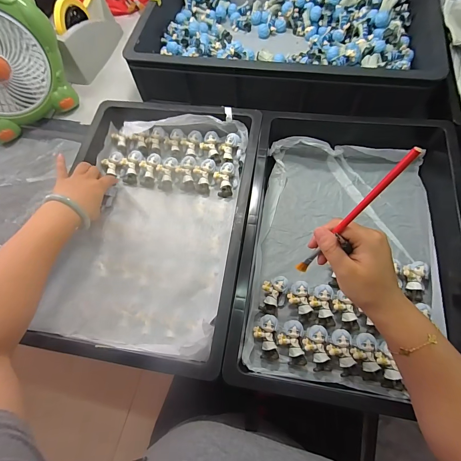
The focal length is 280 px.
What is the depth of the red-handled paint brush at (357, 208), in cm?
26.8
